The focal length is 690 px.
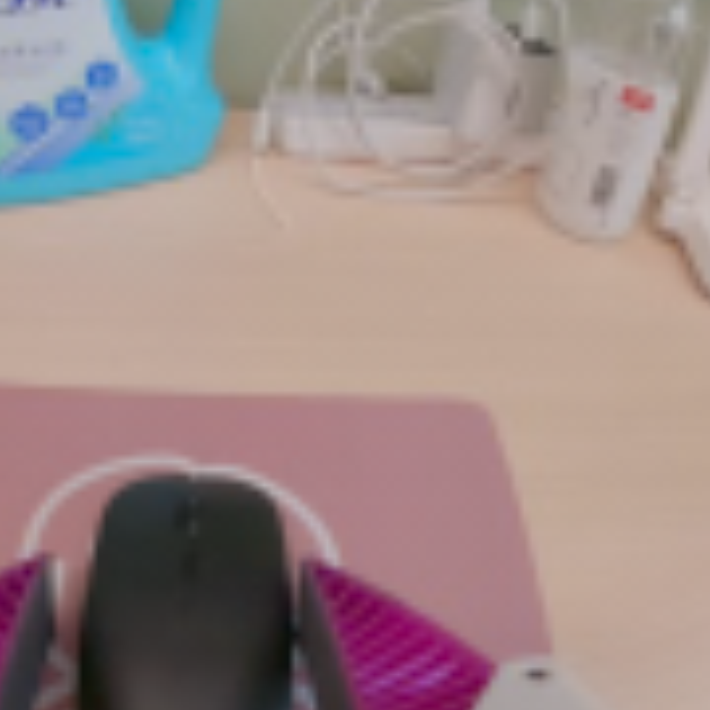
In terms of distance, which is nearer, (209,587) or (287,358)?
(209,587)

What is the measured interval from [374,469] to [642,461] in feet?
0.409

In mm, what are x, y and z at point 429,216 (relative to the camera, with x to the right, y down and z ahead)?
(45, -77, 387)

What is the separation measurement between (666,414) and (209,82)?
30.1 centimetres

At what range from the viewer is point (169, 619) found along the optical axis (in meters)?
0.158

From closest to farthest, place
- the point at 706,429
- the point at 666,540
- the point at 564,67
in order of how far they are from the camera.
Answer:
the point at 666,540 < the point at 706,429 < the point at 564,67

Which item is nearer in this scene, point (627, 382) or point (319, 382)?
point (319, 382)

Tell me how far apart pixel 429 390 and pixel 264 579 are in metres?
0.133

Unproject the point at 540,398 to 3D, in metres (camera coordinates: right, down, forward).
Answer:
(0.083, 0.019, 0.298)

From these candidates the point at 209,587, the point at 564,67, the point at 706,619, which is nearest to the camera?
the point at 209,587

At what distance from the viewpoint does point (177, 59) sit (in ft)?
1.110

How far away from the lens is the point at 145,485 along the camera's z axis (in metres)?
0.201

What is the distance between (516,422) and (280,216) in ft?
0.548

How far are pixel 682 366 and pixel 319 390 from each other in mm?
197

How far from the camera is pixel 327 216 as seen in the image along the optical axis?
37.0 centimetres

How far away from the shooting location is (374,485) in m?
0.249

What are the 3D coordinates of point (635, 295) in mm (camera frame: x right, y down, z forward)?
(163, -30, 371)

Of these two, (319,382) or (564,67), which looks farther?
(564,67)

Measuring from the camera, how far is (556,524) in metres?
0.252

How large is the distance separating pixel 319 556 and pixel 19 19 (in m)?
0.265

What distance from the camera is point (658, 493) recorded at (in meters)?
0.271

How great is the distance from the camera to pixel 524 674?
110mm

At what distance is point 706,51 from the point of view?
0.451 metres
